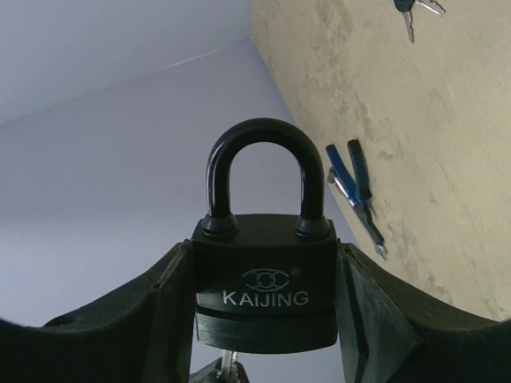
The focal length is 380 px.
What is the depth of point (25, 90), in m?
0.779
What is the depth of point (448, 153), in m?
0.401
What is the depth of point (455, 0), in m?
0.312
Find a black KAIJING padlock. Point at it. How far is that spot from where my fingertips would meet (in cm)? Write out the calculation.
Where the fingertips would meet: pixel (267, 269), depth ≈ 14.6 cm
Black KAIJING padlock: pixel (265, 254), depth ≈ 13.4 cm
Forward = object depth − fingertip depth = 13.4 − 14.6 = -1.2 cm
Right of the fingertips ≈ 0.0 cm
Down from the fingertips ≈ -0.8 cm
Total distance = √(forward² + right² + down²) = √((-1.2)² + 0.0² + (-0.8)²) = 1.4 cm
